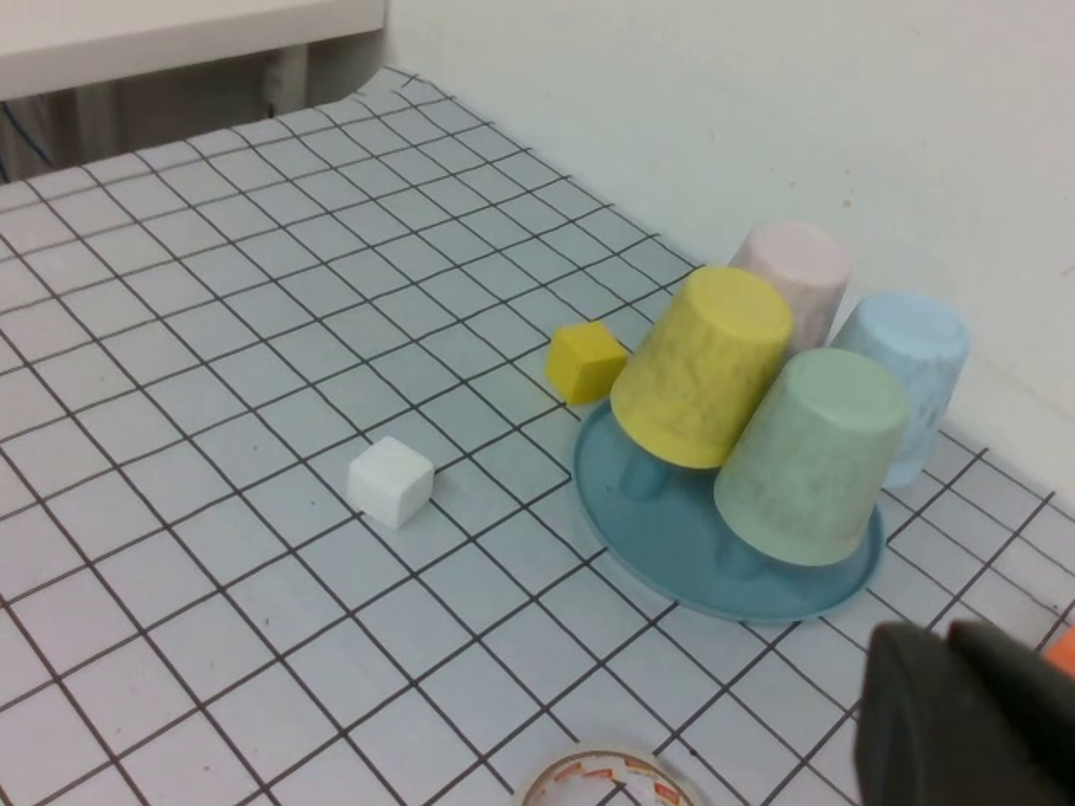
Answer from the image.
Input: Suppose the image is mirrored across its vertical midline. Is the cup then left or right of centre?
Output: left
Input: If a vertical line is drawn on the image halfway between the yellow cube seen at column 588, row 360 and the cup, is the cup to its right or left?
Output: right
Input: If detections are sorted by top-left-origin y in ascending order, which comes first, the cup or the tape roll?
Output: the cup
